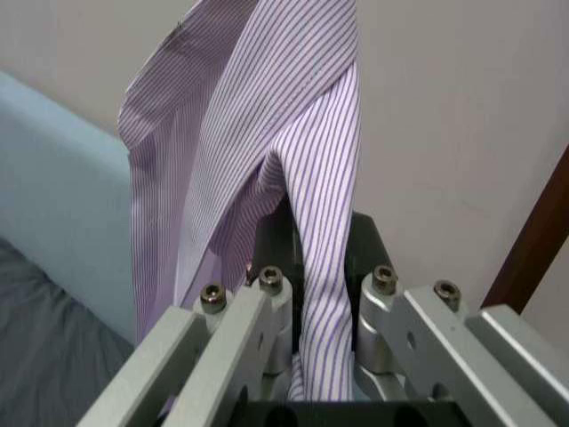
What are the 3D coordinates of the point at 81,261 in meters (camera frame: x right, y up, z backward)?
(-0.582, -0.100, -0.828)

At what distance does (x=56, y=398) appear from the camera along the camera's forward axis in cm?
61.7

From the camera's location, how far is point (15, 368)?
628mm

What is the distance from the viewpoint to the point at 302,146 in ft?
0.39

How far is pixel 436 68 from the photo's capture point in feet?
1.72

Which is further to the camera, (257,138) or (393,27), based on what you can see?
(393,27)

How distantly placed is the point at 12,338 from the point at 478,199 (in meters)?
1.05

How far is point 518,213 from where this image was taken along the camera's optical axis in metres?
0.53

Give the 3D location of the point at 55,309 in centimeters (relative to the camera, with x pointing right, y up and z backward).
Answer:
(-61.3, -18.9, -77.1)

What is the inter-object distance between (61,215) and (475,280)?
3.441ft

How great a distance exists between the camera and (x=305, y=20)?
119 millimetres

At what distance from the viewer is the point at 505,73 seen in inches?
19.25

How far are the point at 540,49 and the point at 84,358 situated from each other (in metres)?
1.05

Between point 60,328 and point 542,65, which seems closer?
point 542,65

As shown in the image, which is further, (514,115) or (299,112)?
(514,115)

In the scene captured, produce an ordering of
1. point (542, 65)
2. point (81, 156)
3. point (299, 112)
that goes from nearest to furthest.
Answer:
1. point (299, 112)
2. point (542, 65)
3. point (81, 156)

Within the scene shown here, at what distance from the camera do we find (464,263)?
588 millimetres

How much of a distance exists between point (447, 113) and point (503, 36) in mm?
117

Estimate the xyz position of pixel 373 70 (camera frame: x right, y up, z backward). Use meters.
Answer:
(0.178, 0.210, -0.556)

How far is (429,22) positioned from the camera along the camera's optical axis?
0.51 m

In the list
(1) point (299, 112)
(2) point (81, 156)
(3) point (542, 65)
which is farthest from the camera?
(2) point (81, 156)

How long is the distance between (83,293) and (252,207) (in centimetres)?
94.4

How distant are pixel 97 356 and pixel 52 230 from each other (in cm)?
33.1
